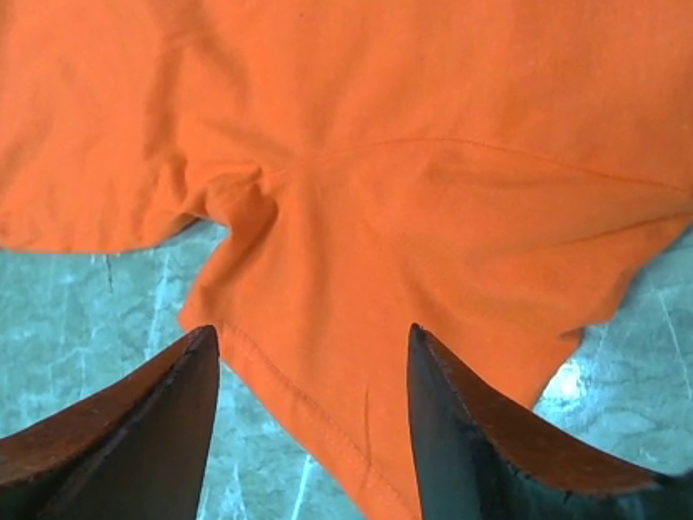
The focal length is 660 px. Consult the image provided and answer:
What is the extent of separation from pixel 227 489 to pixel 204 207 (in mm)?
141

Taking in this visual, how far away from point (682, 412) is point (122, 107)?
27.6 centimetres

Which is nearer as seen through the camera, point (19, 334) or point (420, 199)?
point (420, 199)

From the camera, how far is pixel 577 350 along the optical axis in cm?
22.6

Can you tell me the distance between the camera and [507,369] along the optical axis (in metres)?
0.24

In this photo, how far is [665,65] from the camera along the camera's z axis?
0.20 m

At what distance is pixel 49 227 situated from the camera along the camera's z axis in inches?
14.48

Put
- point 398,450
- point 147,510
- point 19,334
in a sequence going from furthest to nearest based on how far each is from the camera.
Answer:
point 19,334
point 398,450
point 147,510

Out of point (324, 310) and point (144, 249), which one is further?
point (144, 249)

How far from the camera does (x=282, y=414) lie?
292 millimetres

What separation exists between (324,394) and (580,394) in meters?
0.11

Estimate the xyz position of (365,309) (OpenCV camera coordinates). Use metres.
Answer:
(0.008, 0.020, 0.264)

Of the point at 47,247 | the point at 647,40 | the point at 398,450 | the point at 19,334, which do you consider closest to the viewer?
the point at 647,40

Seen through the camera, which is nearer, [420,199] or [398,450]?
[420,199]

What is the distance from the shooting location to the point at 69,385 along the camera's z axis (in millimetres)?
381

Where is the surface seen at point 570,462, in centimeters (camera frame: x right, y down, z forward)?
(2.6, 2.3, 7.5)

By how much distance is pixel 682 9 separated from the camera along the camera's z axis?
197 millimetres

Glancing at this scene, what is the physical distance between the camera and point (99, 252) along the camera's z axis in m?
0.35

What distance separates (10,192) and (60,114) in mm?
68

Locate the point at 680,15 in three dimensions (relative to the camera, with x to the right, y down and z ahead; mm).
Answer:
(100, -73, 197)

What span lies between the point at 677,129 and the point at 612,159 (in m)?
0.02

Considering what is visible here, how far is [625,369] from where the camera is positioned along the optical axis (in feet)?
0.72

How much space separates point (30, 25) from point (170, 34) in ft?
0.37
